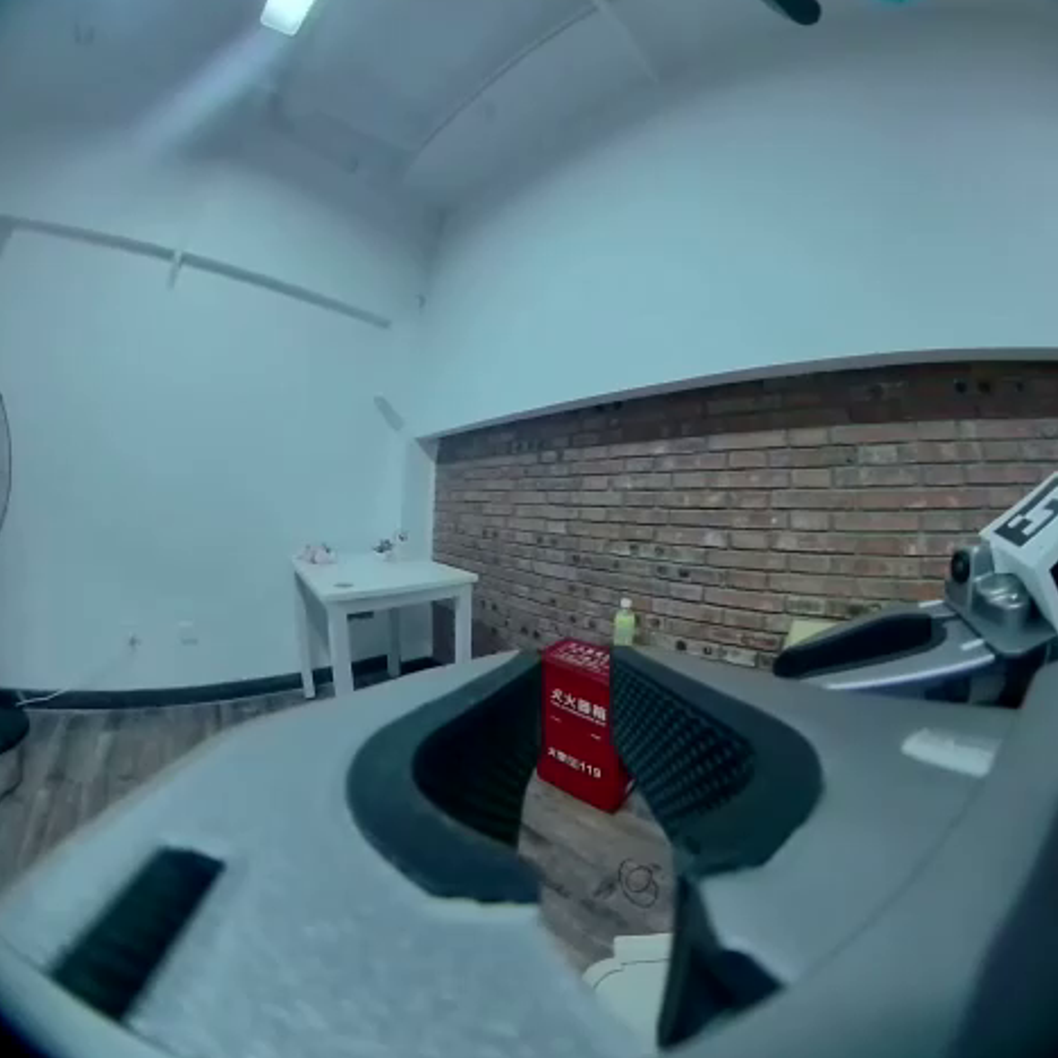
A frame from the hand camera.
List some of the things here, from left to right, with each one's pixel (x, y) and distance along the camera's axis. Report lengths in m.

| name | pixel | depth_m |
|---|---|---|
| white table | [325, 594] | 0.886 |
| red fire extinguisher box | [578, 751] | 0.959 |
| light green bottle | [624, 621] | 1.011 |

